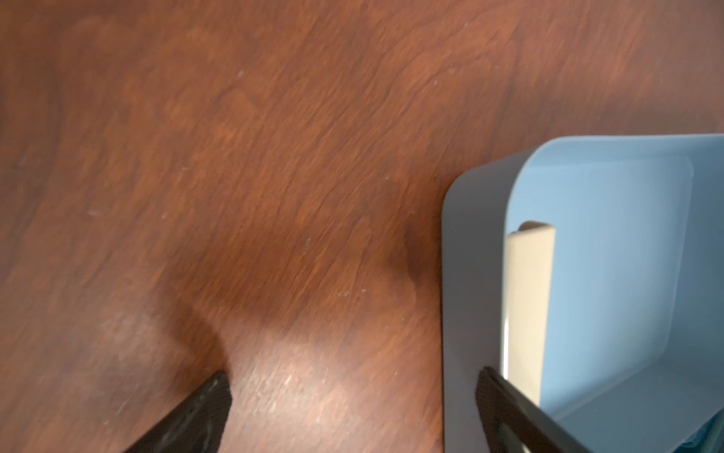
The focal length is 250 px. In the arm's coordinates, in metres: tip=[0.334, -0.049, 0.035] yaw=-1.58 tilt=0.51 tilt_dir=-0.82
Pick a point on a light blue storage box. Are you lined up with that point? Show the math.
Light blue storage box: pixel (629, 195)
Going straight down, the gripper lands at: (340, 342)
Offset right in the image ≈ 0.213 m
Offset up in the image ≈ 0.061 m
Image right, in the arm's axes = (cos(yaw), sin(yaw)) = (cos(-1.58), sin(-1.58)) = (-0.009, -1.000)
Image up, in the arm's axes = (-sin(yaw), cos(yaw)) = (1.000, -0.009)
Move = offset right × image right + offset up × image up = 0.213 × (-0.009, -1.000) + 0.061 × (1.000, -0.009) = (0.059, -0.214) m
Goal = tip + move = (0.334, -0.049) + (0.059, -0.214) = (0.393, -0.263) m
Distance to move = √(0.059² + (-0.214)²) = 0.222 m
Lined up (within 0.02 m)? 0.222 ≥ 0.02, so no
